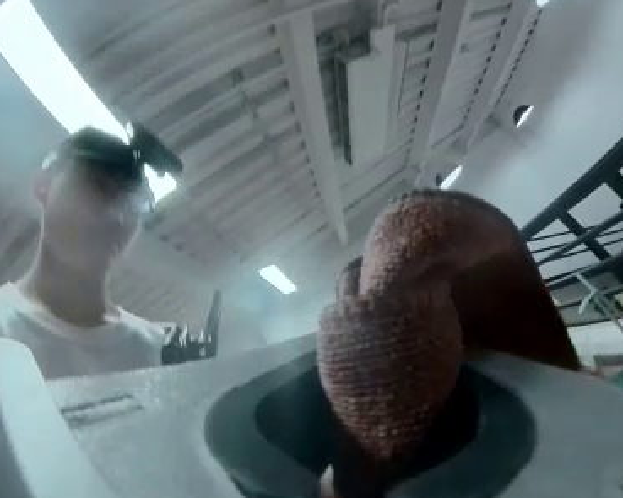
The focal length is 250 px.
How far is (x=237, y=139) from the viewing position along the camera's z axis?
83.76 inches

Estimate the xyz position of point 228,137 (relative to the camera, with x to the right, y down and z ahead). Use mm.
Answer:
(-733, -910, 2070)

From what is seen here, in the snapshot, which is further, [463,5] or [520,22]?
[520,22]

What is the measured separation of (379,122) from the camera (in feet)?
8.010

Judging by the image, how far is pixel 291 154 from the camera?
104.28 inches

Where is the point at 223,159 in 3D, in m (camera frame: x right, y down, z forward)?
(-0.813, -0.773, 2.242)

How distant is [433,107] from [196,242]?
3478mm

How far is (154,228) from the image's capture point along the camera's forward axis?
239.5cm

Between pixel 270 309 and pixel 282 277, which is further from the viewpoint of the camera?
pixel 270 309

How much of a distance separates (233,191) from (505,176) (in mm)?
5579

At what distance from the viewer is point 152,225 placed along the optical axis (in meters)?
2.354

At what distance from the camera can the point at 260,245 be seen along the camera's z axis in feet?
12.456

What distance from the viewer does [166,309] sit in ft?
10.776

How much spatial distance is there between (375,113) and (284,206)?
166.5cm

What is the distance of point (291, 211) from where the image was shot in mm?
3566

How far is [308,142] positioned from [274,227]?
4.760 feet

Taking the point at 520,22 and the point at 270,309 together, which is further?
the point at 270,309
